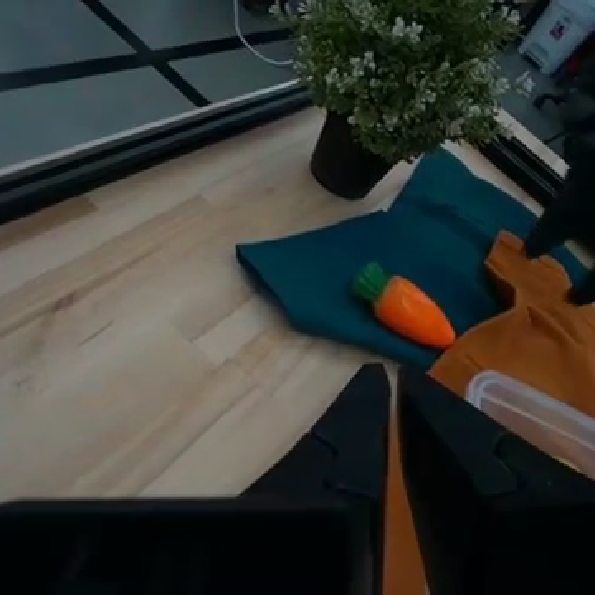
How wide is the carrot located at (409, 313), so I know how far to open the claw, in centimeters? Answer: Probably around 3.7 cm.
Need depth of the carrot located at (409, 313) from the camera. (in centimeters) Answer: The camera is 40.3 cm from the carrot located at (409, 313).
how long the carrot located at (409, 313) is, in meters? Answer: I'd guess 0.090 m.
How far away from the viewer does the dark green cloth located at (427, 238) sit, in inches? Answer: About 20.5 in.
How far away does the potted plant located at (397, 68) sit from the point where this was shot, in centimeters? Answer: It's roughly 38.2 cm from the lens.
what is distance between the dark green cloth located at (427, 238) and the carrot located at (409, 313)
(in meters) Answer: Somewhere around 0.141 m.
